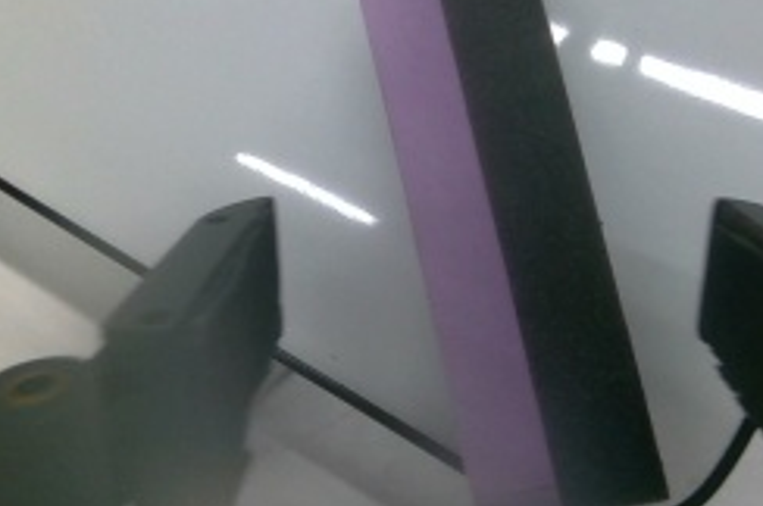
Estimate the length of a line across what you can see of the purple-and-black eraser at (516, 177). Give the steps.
Real size ≈ 2.6 cm
Endpoints: (407, 205), (583, 161)
Size in pixels = sqrt((583 - 407)^2 + (205 - 161)^2) = 181 px
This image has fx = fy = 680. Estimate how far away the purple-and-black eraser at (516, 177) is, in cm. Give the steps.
Distance = focal length * real size / size in pixels = 680 * 2.6 / 181 = 9.8 cm
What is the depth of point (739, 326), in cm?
9.4
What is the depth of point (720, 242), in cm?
9.8
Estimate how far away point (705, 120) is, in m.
0.139
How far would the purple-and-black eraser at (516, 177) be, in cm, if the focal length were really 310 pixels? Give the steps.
Distance = focal length * real size / size in pixels = 310 * 2.6 / 181 = 4.5 cm
